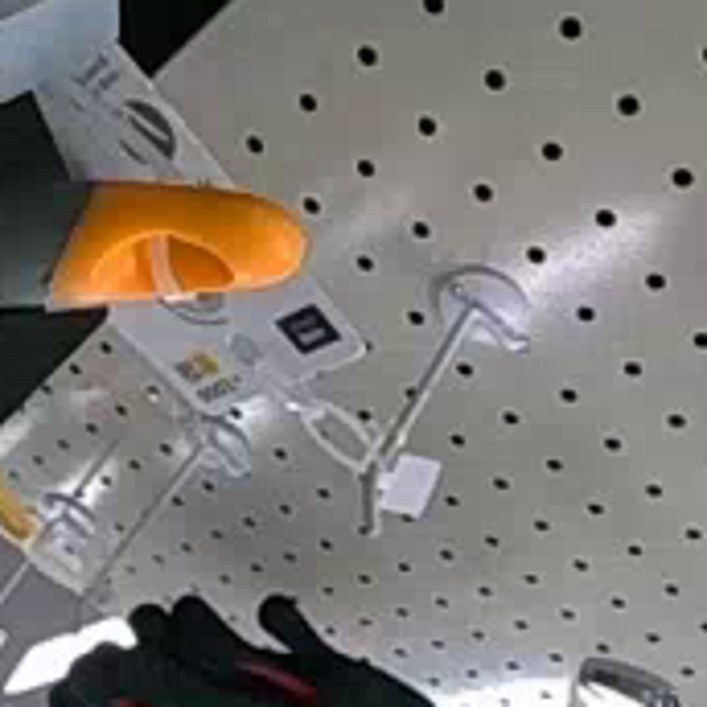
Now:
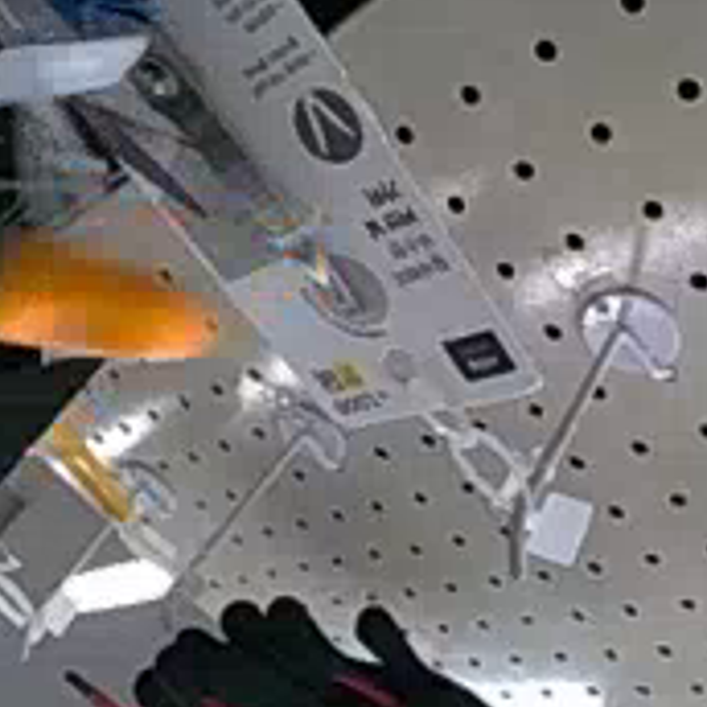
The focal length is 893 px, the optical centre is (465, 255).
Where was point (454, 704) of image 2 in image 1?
[364, 683]
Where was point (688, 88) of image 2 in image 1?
[494, 78]
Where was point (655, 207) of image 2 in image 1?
[485, 190]
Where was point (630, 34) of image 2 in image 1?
[437, 34]
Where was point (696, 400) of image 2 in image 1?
[552, 367]
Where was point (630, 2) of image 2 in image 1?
[432, 4]
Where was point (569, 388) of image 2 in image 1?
[439, 369]
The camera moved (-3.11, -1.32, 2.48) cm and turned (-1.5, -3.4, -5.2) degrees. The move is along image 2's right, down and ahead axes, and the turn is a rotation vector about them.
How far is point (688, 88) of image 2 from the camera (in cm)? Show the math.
In image 1: (494, 78)
Lens distortion: small
Without the rotation = (494, 78) rotated by (1.5, 3.4, 5.2) degrees = (565, 59)
Shift in x = 565 - 688 = -123 px
Pixels from centre = 565 - 465 = 100 px
Depth = (focal length * move right - pixels from centre * move ahead) / shift = (893 * (-3.11) - 100 * 2.48) / (-123) = (-2777.23 - 248) / (-123) = -3025.23 / (-123) = 24.6 cm
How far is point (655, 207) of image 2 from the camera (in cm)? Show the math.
In image 1: (485, 190)
Lens distortion: small
Without the rotation = (485, 190) rotated by (1.5, 3.4, 5.2) degrees = (545, 171)
Shift in x = 545 - 655 = -110 px
Pixels from centre = 545 - 465 = 80 px
Depth = (focal length * move right - pixels from centre * move ahead) / shift = (893 * (-3.11) - 80 * 2.48) / (-110) = (-2777.23 - 198.4) / (-110) = -2975.63 / (-110) = 27.1 cm
